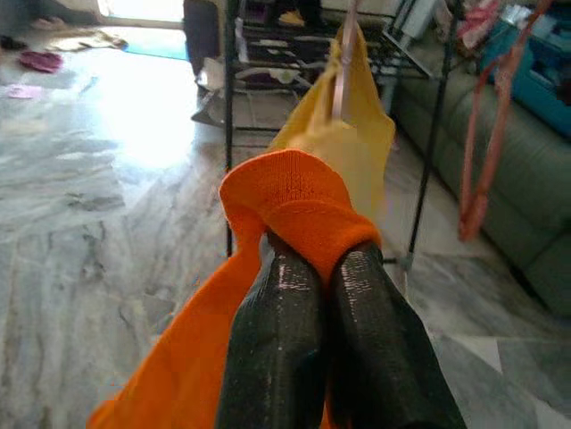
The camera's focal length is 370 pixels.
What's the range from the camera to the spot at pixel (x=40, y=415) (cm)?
74.6
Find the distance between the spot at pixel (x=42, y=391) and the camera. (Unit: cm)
77.6
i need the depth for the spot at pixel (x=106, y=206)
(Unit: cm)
118.1
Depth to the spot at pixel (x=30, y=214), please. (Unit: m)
1.117
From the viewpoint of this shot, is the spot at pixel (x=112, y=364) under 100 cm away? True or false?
True
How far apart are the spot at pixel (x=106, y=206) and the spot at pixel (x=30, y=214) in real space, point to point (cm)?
21.4
